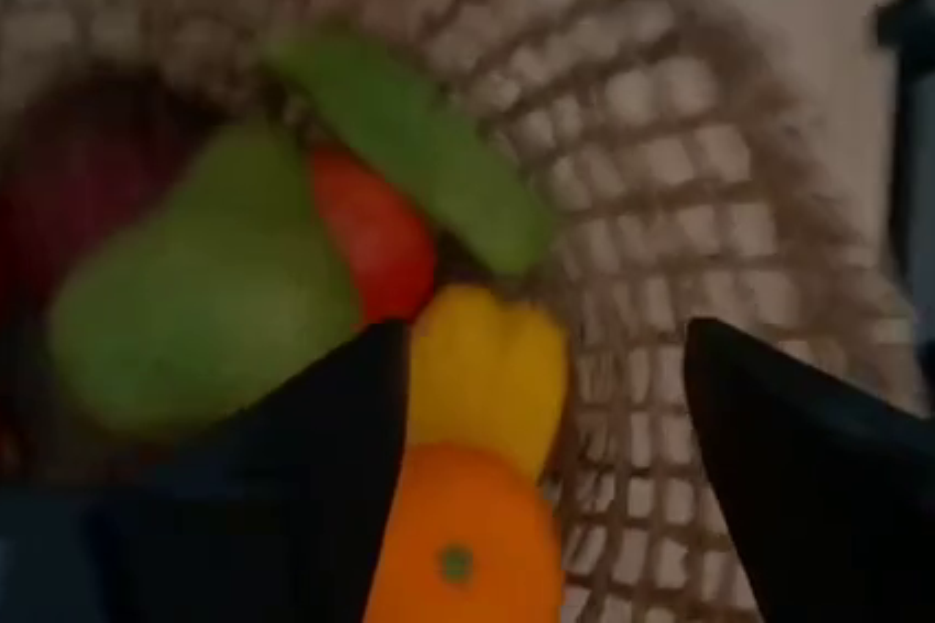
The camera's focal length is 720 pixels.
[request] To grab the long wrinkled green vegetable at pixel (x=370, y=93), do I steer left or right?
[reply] Left.
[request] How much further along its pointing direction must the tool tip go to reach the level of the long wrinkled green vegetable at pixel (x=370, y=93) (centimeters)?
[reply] ~16.7 centimeters.
